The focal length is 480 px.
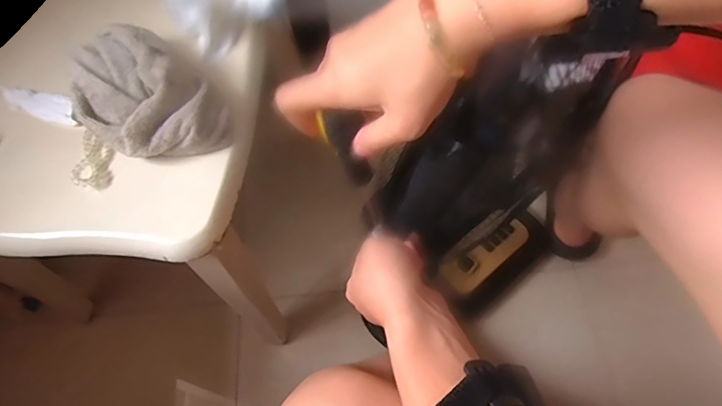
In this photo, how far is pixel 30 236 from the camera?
0.459 m

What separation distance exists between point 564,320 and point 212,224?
63.8cm

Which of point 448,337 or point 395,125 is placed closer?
point 395,125

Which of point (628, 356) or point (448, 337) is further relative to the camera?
point (628, 356)

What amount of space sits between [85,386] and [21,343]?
7.88 inches

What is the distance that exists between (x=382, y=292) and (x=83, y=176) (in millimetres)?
325

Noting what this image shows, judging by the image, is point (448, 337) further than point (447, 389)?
Yes

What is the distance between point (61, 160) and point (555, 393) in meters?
0.772

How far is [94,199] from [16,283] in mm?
421

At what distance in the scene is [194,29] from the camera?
0.592 metres

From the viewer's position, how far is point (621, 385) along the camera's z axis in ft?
2.486

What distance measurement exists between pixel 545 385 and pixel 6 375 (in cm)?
107.1

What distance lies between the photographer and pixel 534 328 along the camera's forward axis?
0.837 metres

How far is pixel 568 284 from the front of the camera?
33.20 inches

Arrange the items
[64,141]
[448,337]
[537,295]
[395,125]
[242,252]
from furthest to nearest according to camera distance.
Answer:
1. [537,295]
2. [242,252]
3. [64,141]
4. [448,337]
5. [395,125]

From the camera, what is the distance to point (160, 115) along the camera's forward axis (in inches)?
17.96

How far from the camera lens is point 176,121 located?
1.511 ft

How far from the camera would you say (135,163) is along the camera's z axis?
0.494 meters

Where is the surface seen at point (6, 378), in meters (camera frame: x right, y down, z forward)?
(-0.743, 0.368, 1.015)

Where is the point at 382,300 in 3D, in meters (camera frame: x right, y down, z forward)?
(0.015, 0.071, 0.353)

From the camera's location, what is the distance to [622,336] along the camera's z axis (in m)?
0.783

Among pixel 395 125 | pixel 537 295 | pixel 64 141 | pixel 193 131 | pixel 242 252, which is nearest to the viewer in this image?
pixel 395 125

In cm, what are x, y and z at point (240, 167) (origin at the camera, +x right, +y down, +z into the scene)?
(-12.2, -3.6, 49.3)
